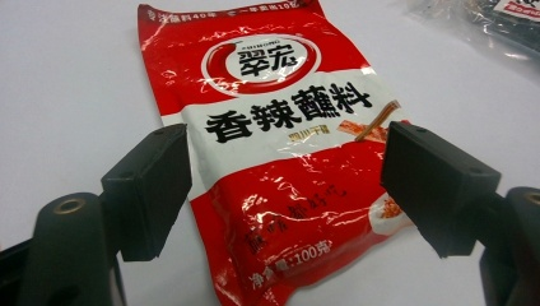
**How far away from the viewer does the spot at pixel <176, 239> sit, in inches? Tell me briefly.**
5.1 in or so.

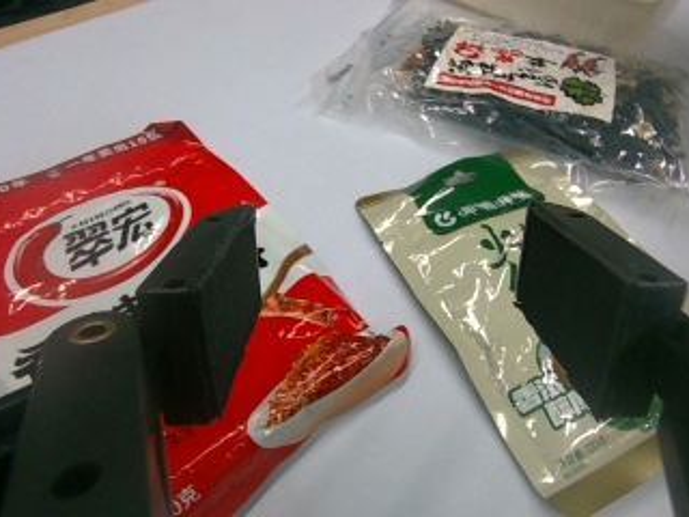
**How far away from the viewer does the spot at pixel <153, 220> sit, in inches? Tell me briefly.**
9.3 in or so.

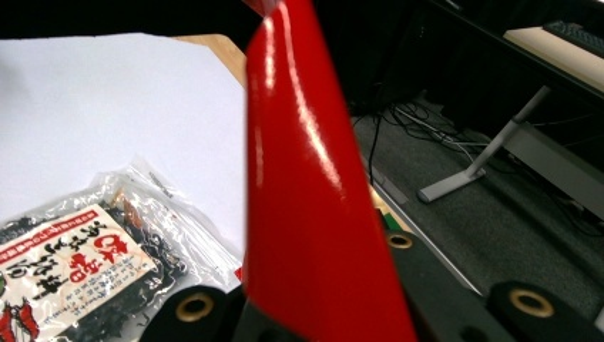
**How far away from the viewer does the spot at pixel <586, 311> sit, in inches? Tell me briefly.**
48.0 in or so.

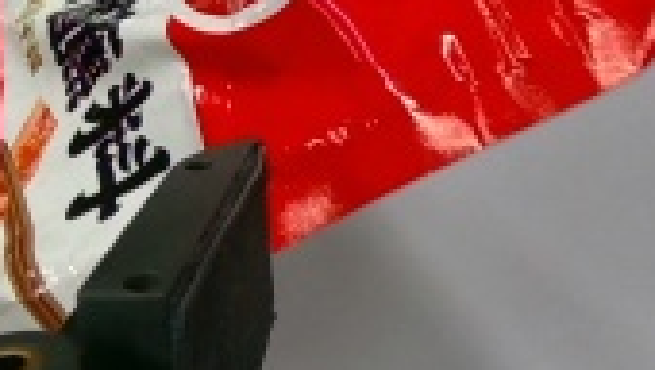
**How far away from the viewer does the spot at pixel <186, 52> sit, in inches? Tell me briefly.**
6.3 in or so.

